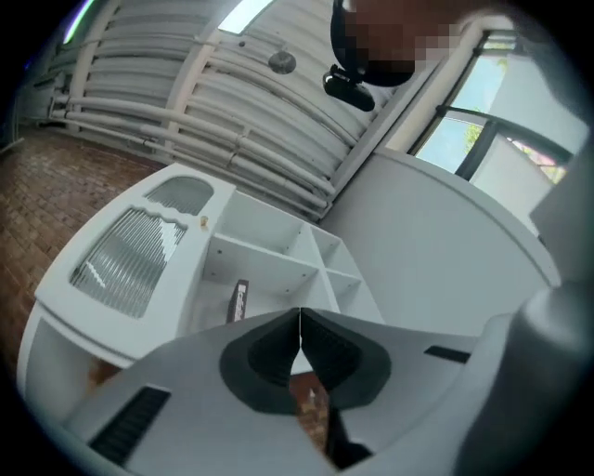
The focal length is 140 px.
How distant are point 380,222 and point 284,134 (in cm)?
123.9

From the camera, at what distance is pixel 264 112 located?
3.445 feet

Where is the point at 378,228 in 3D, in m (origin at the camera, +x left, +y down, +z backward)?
(-0.659, -0.077, -1.053)

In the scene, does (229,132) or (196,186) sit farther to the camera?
(229,132)

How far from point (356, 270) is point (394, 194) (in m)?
0.775

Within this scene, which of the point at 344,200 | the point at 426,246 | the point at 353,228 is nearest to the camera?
the point at 426,246

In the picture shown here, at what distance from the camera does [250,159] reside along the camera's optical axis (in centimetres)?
109.2

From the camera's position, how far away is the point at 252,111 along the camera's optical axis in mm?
1027

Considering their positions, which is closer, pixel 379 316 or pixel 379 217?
pixel 379 316

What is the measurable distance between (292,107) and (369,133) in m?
0.819

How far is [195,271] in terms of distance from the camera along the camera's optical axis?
0.786ft

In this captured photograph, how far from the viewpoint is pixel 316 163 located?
4.806 ft

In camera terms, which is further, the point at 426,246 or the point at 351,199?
the point at 351,199

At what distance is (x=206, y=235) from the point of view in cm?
30.7

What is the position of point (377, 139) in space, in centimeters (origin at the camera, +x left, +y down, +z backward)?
(-80.5, -99.0, -113.6)

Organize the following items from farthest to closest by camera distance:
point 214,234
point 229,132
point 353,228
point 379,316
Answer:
1. point 353,228
2. point 229,132
3. point 379,316
4. point 214,234

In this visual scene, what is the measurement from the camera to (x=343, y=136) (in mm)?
1256

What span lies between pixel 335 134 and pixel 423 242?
1.318 m

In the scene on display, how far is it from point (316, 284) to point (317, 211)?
1.074 m

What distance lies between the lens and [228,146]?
100.6 centimetres

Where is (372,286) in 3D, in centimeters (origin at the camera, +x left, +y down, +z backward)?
(-55.1, 36.1, -92.7)

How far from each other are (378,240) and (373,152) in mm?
1011

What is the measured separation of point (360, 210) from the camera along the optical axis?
128.0 centimetres
